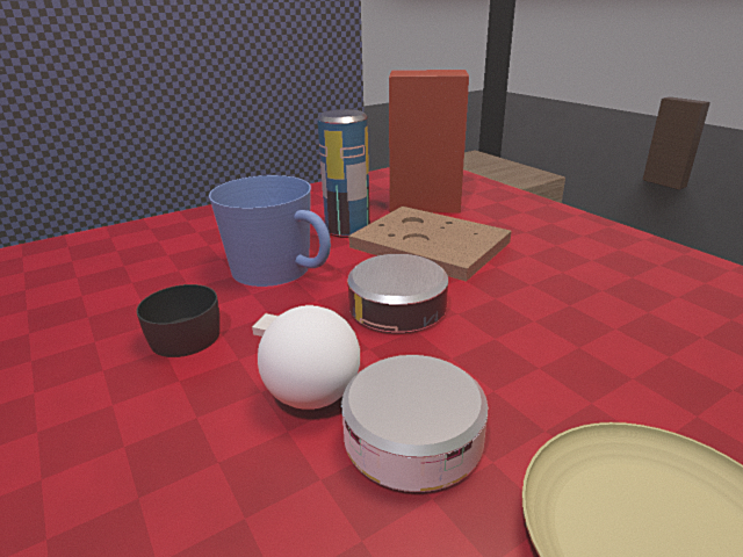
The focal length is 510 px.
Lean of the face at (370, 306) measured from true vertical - 0 degrees
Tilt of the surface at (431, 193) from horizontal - 90 degrees
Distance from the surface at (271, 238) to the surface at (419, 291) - 5.9 in
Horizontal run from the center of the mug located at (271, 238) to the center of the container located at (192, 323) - 5.2 in
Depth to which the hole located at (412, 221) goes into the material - 0.2 in
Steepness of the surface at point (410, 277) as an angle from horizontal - 0 degrees
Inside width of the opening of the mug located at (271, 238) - 3.6 in
